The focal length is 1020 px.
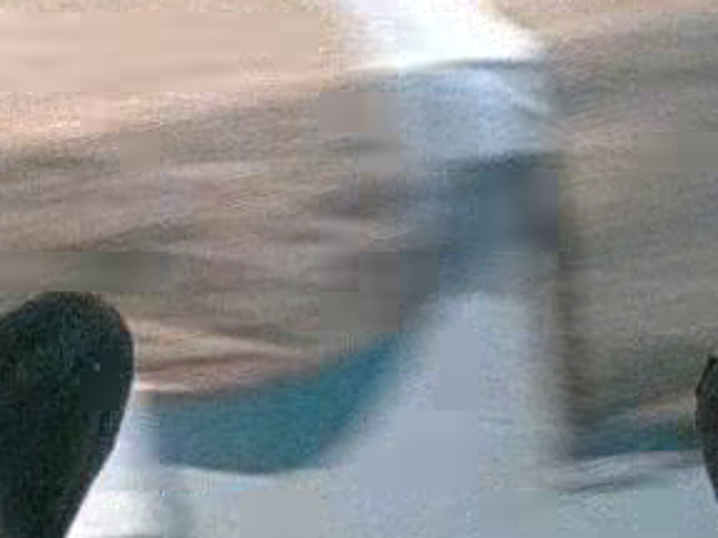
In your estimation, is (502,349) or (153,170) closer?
(153,170)

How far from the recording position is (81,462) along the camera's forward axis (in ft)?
0.309

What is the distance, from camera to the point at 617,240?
326mm

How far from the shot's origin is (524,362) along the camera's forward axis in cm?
35.2

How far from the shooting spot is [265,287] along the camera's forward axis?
1.029ft

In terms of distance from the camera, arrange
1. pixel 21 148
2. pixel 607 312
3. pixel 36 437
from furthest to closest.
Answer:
1. pixel 607 312
2. pixel 21 148
3. pixel 36 437

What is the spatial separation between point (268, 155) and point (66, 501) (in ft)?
0.697

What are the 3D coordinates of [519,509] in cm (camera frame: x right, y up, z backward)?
(6.2, -9.4, -39.6)

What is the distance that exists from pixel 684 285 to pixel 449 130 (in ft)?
0.329

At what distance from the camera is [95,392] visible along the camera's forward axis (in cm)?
9.8

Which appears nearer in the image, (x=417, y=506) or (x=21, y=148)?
(x=21, y=148)

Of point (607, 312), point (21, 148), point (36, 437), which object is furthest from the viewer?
point (607, 312)

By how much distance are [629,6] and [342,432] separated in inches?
6.76

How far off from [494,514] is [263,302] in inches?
5.59

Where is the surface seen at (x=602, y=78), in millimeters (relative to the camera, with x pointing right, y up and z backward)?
(71, 56, -301)

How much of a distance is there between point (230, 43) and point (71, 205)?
0.087 m

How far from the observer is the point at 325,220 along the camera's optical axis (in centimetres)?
30.7

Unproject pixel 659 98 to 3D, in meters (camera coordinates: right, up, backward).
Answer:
(0.089, 0.051, -0.306)

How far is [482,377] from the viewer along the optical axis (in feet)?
1.169

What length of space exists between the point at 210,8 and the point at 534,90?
0.497ft

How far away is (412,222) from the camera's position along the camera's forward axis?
0.313 metres

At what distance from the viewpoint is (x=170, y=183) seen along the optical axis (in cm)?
29.4
